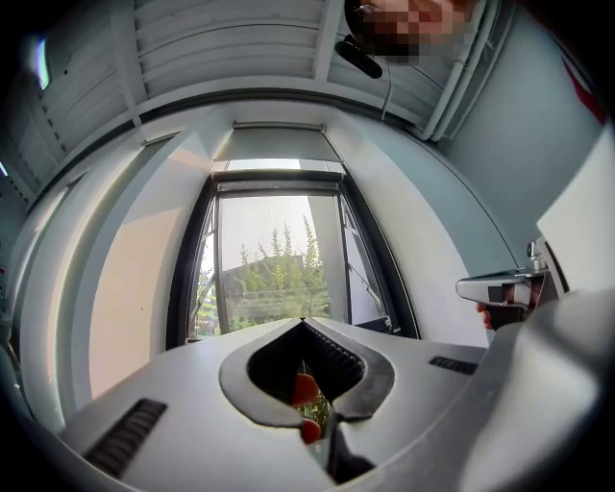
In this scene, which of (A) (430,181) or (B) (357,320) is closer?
(A) (430,181)

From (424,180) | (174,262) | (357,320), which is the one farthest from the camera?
(357,320)

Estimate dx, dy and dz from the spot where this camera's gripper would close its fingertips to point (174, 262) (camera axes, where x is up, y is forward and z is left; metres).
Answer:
(0.001, 0.257, 0.425)

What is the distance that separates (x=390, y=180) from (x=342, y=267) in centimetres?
50.4

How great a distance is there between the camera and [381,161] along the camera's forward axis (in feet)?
1.682

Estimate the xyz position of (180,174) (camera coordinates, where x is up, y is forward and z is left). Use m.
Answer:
(0.248, 0.375, 0.430)

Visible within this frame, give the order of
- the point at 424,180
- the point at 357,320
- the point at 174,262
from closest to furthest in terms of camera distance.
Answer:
1. the point at 174,262
2. the point at 424,180
3. the point at 357,320

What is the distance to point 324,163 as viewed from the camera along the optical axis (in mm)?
789

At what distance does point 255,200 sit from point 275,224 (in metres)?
0.180

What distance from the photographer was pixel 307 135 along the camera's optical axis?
0.982 m

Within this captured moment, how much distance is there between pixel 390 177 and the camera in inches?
19.05

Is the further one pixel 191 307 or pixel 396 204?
pixel 396 204

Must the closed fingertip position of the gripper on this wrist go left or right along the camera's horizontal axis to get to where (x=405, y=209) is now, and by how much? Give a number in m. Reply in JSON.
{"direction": "right", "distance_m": 0.339}

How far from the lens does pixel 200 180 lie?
1.751ft

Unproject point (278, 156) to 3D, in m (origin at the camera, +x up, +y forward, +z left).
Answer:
(0.512, 0.736, 0.155)

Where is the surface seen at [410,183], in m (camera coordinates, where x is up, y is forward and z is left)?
(0.210, 0.396, -0.347)

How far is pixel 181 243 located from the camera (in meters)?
0.411

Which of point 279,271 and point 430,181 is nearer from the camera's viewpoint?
point 430,181

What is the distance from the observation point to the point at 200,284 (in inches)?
20.12

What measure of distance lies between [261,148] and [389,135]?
2.671ft

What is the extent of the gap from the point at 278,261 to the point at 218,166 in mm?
620

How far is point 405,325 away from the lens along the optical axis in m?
0.402

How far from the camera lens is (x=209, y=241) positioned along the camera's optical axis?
0.624m

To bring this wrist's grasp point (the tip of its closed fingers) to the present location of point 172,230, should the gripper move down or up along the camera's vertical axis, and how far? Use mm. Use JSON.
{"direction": "up", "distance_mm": 105}

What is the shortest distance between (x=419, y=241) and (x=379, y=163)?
36.9cm

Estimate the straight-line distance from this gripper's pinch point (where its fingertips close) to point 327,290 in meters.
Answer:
0.703

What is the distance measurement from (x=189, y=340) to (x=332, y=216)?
0.863m
